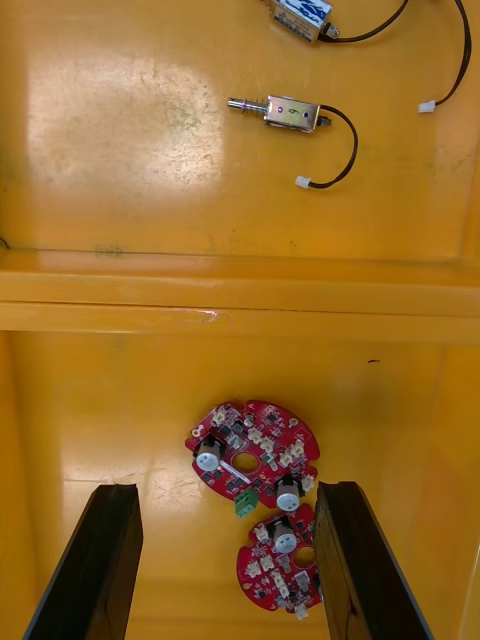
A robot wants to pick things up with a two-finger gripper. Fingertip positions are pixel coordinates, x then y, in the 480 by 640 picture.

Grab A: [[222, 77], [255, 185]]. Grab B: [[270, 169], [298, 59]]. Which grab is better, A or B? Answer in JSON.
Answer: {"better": "B", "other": "slips"}

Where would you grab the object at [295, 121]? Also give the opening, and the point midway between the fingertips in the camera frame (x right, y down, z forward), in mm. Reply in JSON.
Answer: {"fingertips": [[261, 144], [279, 78]], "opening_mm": 37, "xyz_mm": [24, -117, 231]}

